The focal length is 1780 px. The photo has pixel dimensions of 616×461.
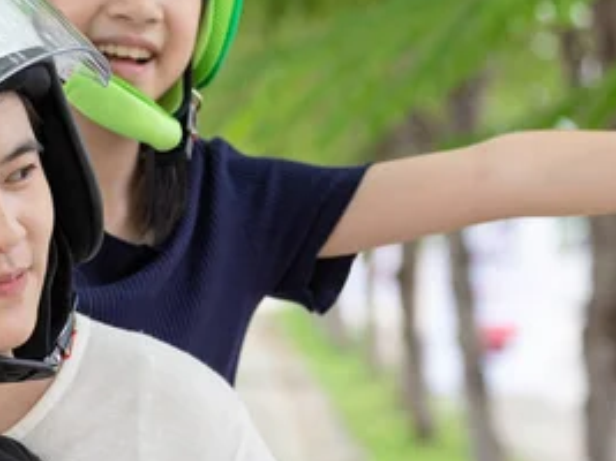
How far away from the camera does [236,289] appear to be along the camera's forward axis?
2818mm

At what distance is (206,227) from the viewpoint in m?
2.81

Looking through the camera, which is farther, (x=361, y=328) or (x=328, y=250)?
(x=361, y=328)

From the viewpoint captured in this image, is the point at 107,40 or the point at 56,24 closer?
the point at 56,24

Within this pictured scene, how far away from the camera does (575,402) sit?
22236 mm

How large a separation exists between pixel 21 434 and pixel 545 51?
414 inches

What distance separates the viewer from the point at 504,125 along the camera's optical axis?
4384 millimetres

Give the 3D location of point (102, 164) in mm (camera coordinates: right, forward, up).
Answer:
(-322, 2788, 103)

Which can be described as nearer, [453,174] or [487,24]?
[453,174]

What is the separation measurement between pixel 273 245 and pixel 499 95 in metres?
13.0

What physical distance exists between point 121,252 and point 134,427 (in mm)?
713

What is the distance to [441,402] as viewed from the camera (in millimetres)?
22929

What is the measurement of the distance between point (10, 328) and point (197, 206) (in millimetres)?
914

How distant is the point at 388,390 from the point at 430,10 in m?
18.4

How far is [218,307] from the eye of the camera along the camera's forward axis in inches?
109

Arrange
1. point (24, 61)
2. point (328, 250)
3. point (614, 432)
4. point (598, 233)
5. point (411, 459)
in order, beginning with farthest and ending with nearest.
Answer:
point (411, 459), point (614, 432), point (598, 233), point (328, 250), point (24, 61)

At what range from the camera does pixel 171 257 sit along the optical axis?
273 cm

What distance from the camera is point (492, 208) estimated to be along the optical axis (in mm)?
2740

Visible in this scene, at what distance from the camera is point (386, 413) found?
1997 cm

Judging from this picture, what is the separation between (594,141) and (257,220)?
560mm

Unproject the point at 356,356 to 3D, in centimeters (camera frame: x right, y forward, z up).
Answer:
(79, 2919, -206)

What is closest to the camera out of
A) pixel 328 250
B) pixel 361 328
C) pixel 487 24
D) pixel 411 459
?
pixel 328 250

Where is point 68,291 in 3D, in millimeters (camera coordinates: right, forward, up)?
(-279, 2068, -71)
